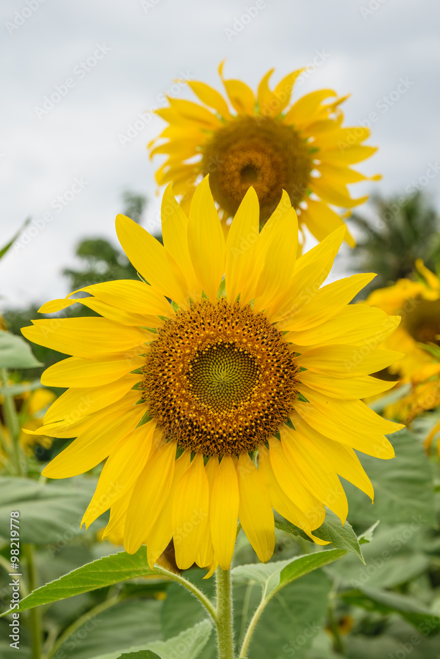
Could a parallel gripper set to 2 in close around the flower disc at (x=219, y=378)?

no

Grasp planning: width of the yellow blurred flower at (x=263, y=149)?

8.8 in

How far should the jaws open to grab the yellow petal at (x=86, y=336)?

1.0 in

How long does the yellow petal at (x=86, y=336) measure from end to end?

3.3 in

